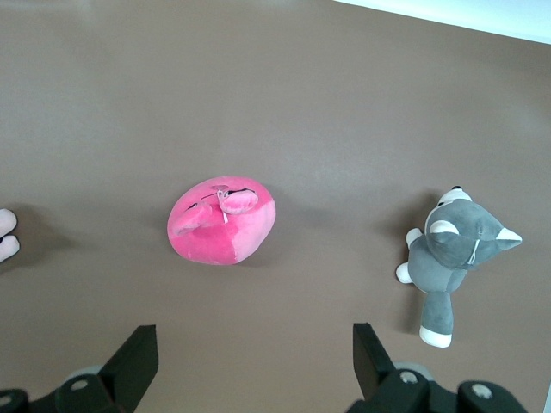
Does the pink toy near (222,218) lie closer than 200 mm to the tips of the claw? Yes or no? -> No.
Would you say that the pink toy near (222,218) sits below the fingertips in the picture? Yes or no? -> No.
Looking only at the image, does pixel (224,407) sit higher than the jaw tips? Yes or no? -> No.
